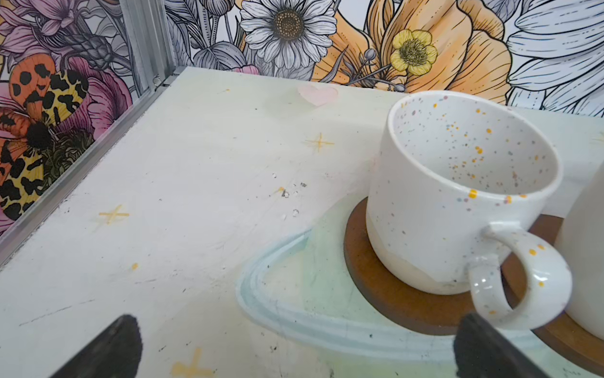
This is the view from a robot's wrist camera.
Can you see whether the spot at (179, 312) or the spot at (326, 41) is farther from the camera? spot at (326, 41)
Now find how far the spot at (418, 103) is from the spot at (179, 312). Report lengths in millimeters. 196
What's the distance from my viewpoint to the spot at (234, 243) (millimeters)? 250
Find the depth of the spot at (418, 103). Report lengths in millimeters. 202
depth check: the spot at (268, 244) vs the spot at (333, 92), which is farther spot at (333, 92)
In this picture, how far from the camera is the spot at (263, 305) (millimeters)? 220
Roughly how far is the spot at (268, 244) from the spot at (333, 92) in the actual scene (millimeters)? 234
